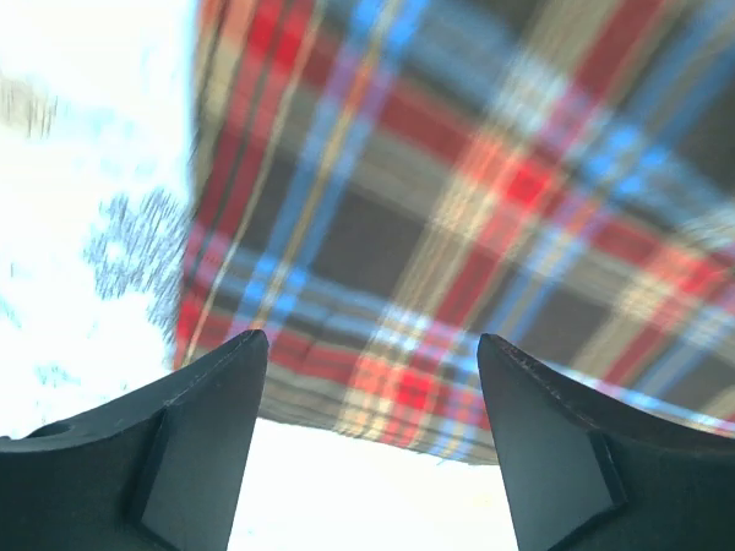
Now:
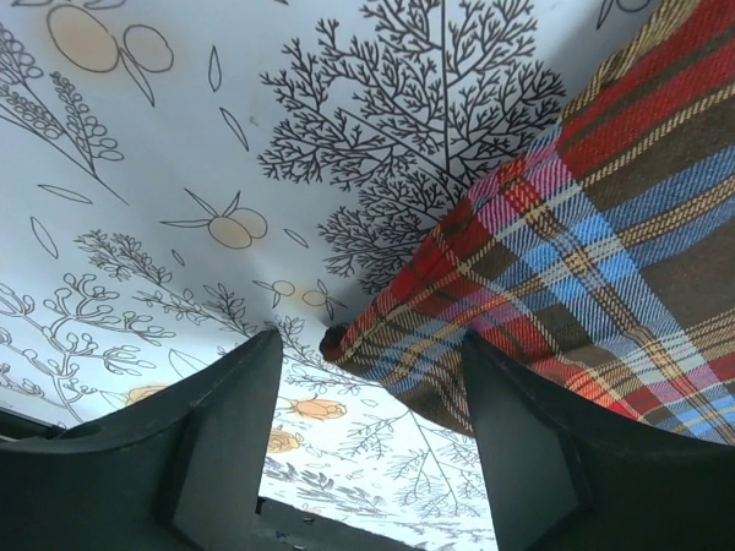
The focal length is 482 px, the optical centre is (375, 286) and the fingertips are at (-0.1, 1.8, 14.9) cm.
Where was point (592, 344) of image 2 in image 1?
[328, 327]
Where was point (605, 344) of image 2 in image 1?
[340, 325]
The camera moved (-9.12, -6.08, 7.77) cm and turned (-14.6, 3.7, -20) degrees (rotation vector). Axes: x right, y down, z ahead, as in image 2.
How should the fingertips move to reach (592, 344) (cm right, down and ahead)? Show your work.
Same point in image 1: (328, 327)
Lens distortion: small
Without the rotation = (328, 327) rotated by (14.6, -3.7, 20) degrees = (306, 181)
Shift in x = 306 − 592 = -286 px
Pixels from centre = 306 − 375 = -69 px
Depth = (focal length × move right − pixels from centre × move ahead) ÷ shift = (482 × (-9.12) − (-69) × 7.77) ÷ (-286) = (-4395.84 − (-536.13)) ÷ (-286) = -3859.71 ÷ (-286) = 13.5 cm
Right of the camera = (x − centre x) × depth ÷ focal length = (592 − 375) × 13.5 ÷ 482 = 6.1 cm
Down from the camera = (y − centre y) × depth ÷ focal length = (344 − 286) × 13.5 ÷ 482 = 1.6 cm
Offset = (right, down, depth) − fingertips = (6.1, 1.6, 13.5) − (-0.1, 1.8, 14.9) = (6.2, -0.2, -1.4) cm
Would closing now pinch that exact spot? no
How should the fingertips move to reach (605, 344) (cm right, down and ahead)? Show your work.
Same point in image 1: (340, 325)
Lens distortion: small
Without the rotation = (340, 325) rotated by (14.6, -3.7, 20) degrees = (318, 183)
Shift in x = 318 − 605 = -287 px
Pixels from centre = 318 − 375 = -57 px
Depth = (focal length × move right − pixels from centre × move ahead) ÷ shift = (482 × (-9.12) − (-57) × 7.77) ÷ (-287) = (-4395.84 − (-442.89)) ÷ (-287) = -3952.95 ÷ (-287) = 13.8 cm
Right of the camera = (x − centre x) × depth ÷ focal length = (605 − 375) × 13.8 ÷ 482 = 6.6 cm
Down from the camera = (y − centre y) × depth ÷ focal length = (344 − 286) × 13.8 ÷ 482 = 1.7 cm
Offset = (right, down, depth) − fingertips = (6.6, 1.7, 13.8) − (-0.1, 1.8, 14.9) = (6.7, -0.1, -1.1) cm
Would closing now pinch that exact spot? no
